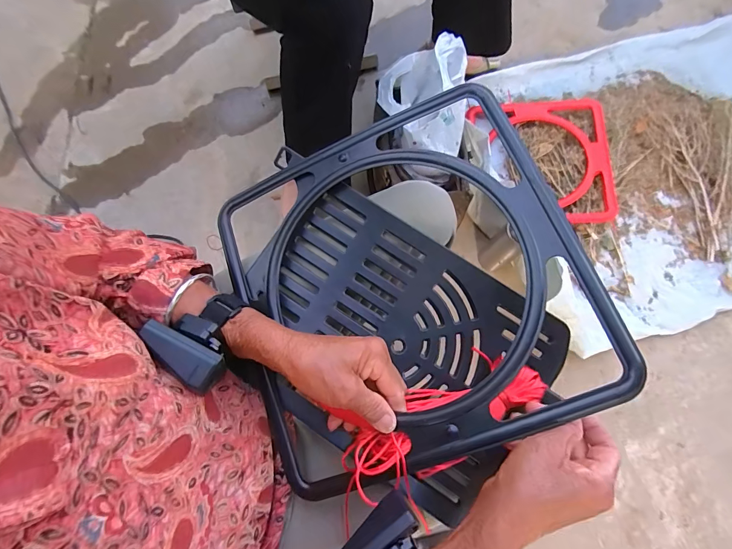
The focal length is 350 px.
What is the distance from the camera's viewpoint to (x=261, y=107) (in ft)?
3.264

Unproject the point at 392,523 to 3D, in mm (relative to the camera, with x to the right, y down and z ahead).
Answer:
(20, 188, 266)

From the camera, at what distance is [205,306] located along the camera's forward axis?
30.6cm

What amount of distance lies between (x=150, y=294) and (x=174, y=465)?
0.453 ft

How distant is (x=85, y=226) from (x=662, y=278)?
3.630 ft

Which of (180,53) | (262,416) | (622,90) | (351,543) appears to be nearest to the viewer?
(351,543)

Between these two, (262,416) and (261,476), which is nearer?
(261,476)

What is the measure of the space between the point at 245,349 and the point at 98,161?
102.5cm

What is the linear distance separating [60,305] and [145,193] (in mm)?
838

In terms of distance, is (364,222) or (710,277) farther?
(710,277)

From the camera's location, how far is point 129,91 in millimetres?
1060

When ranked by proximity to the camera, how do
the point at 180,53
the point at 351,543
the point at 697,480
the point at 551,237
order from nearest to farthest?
the point at 351,543 < the point at 551,237 < the point at 697,480 < the point at 180,53

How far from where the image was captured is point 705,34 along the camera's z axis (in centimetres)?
102.4

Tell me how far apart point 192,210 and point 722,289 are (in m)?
1.338

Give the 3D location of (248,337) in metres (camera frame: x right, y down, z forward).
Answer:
(-0.101, 0.053, 0.301)

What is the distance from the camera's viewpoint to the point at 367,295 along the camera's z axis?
0.391m

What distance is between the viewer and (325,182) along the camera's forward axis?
0.385 metres

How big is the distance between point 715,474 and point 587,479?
2.705 feet

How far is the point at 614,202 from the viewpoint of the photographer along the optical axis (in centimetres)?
84.9

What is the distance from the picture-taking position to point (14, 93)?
115.1cm

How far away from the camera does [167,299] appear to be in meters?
0.304

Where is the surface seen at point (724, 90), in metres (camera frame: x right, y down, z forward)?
(1.007, -0.515, 0.989)

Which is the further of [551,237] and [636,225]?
[636,225]
